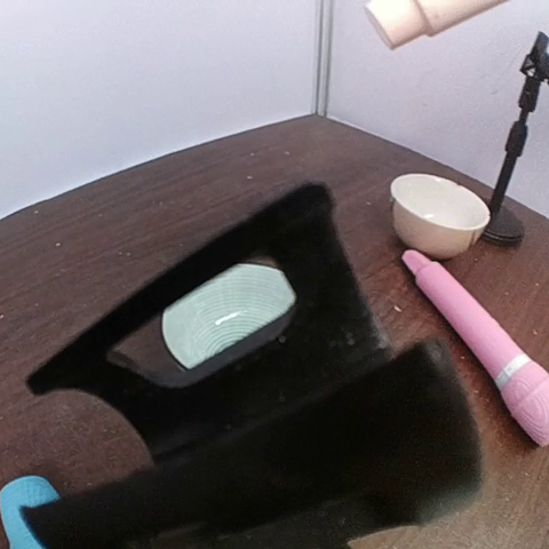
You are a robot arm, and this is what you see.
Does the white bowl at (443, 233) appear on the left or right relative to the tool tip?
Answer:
right
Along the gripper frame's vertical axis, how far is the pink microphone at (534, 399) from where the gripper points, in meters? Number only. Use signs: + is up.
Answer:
-0.077
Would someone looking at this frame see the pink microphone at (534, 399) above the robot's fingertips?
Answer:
yes
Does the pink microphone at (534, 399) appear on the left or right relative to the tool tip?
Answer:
right
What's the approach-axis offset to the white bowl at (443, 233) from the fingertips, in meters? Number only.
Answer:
0.267
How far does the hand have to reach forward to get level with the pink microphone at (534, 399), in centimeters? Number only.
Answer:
9.8
